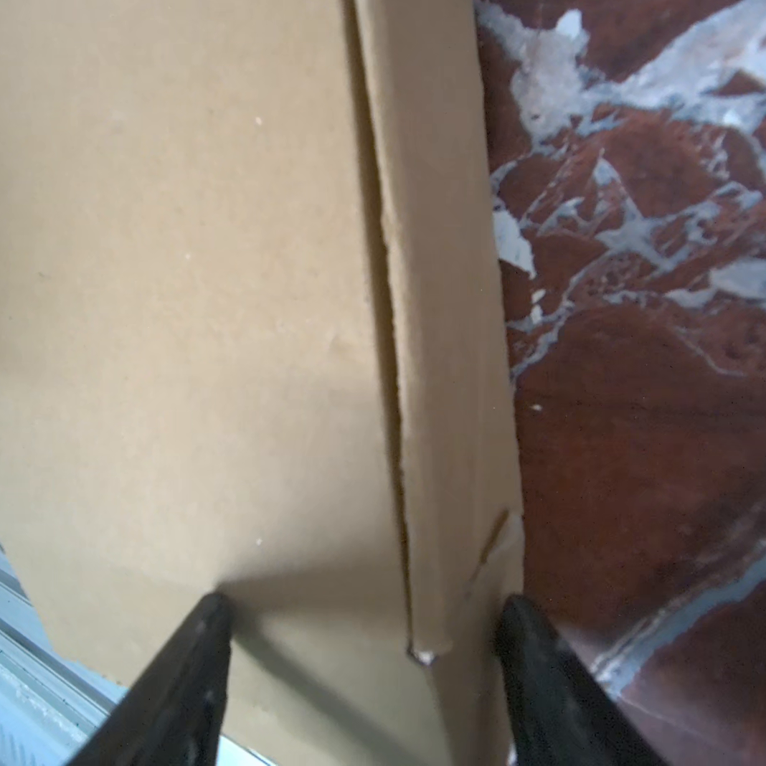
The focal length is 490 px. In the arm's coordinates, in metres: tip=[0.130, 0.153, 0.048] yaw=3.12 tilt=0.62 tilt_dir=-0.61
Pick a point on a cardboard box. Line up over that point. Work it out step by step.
Cardboard box: pixel (200, 79)
Going straight down, the gripper lands at: (361, 614)
Error right in the image ≈ -0.027 m
Error up in the image ≈ 0.093 m
Image right, in the arm's axes = (cos(yaw), sin(yaw)) = (cos(3.12), sin(3.12)) = (-1.000, 0.022)
Image up, in the arm's axes = (-sin(yaw), cos(yaw)) = (-0.022, -1.000)
Move = error right × image right + error up × image up = -0.027 × (-1.000, 0.022) + 0.093 × (-0.022, -1.000) = (0.025, -0.094) m
Goal = tip + move = (0.130, 0.153) + (0.025, -0.094) = (0.155, 0.059) m
Distance to move = √(0.025² + (-0.094)²) = 0.097 m
Lined up before the move (within 0.02 m)? 0.097 ≥ 0.02, so no
